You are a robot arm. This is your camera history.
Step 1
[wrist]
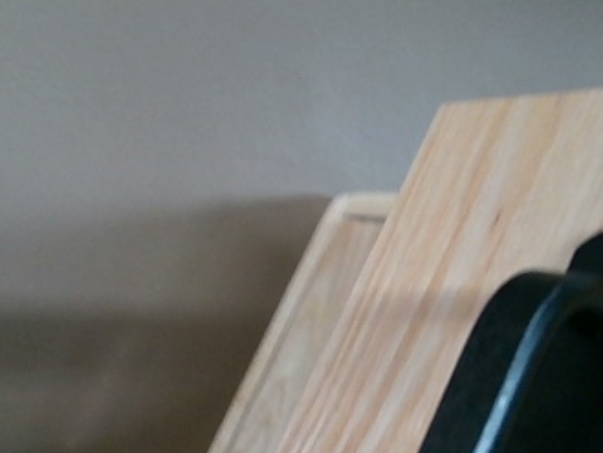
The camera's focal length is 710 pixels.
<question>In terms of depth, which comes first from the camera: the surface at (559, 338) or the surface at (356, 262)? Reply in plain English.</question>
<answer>Looking at the surface at (559, 338) and the surface at (356, 262), what sits nearer the lens is the surface at (559, 338).</answer>
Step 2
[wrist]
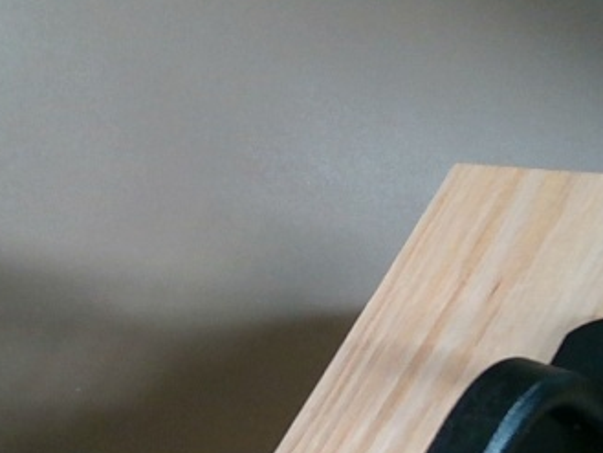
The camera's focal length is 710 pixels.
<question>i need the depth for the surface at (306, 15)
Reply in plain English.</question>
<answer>The camera's distance to the surface at (306, 15) comes out to 0.395 m.</answer>
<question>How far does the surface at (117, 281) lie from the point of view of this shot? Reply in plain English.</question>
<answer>The surface at (117, 281) sits 0.347 m from the camera.</answer>
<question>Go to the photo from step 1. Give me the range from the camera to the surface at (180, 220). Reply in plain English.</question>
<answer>Measured from the camera, the surface at (180, 220) is 0.364 m away.</answer>
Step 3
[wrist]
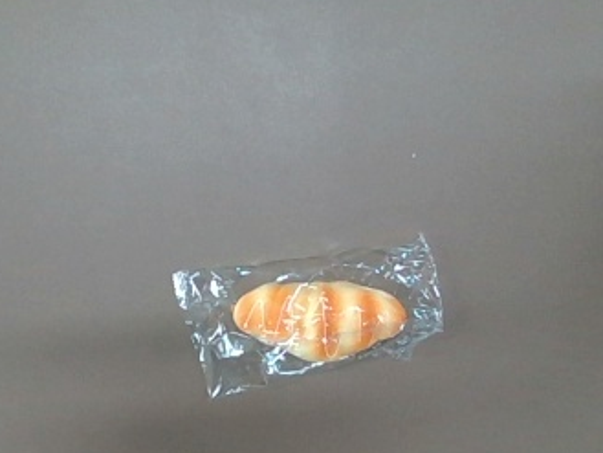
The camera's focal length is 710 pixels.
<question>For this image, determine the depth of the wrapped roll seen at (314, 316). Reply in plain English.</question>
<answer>The wrapped roll seen at (314, 316) sits 0.556 m from the camera.</answer>
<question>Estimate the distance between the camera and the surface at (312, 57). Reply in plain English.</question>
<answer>The distance from the camera to the surface at (312, 57) is 0.567 m.</answer>
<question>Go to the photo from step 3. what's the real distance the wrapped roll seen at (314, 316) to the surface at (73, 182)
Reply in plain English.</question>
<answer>The segment joining the wrapped roll seen at (314, 316) and the surface at (73, 182) has a length of 0.216 m.</answer>
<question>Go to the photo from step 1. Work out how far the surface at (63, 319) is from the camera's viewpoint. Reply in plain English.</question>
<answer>Looking through the camera, the surface at (63, 319) is about 0.328 m away.</answer>
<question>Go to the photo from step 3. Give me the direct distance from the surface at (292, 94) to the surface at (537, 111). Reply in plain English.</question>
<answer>The 3D distance between the surface at (292, 94) and the surface at (537, 111) comes to 0.190 m.</answer>
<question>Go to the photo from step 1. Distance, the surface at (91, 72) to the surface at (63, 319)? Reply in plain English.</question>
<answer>Between the surface at (91, 72) and the surface at (63, 319), the distance is 0.117 m.</answer>
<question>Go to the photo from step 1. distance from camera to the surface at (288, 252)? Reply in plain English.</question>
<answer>The surface at (288, 252) is at a depth of 0.403 m.</answer>
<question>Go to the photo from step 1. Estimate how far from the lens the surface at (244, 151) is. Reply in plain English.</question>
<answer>The surface at (244, 151) appears at a camera distance of 0.385 m.</answer>
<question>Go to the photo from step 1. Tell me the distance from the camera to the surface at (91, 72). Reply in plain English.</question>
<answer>The camera's distance to the surface at (91, 72) comes out to 0.334 m.</answer>
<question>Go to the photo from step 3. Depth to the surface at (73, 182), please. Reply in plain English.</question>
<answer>The distance from the camera to the surface at (73, 182) is 0.554 m.</answer>
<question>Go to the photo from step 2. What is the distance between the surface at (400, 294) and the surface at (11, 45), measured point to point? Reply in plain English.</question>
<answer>The direct distance between the surface at (400, 294) and the surface at (11, 45) works out to 0.206 m.</answer>
